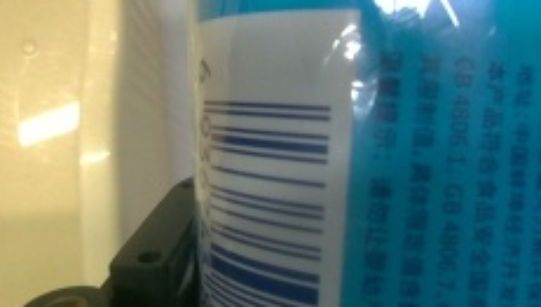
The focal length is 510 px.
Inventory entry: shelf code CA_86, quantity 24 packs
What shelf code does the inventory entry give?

The shelf code is CA_86.

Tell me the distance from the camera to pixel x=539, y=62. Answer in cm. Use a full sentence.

Measured from the camera, pixel x=539, y=62 is 6 cm away.

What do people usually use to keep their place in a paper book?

A bookmark

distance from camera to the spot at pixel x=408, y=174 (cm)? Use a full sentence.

The spot at pixel x=408, y=174 lies at roughly 6 cm from the camera.

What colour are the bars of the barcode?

Dark blue

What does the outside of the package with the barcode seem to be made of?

It seems to be made of shiny, printed plastic.

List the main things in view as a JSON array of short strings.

["shiny package with a barcode and printed text", "black part with a small hole", "pale yellowish surface"]

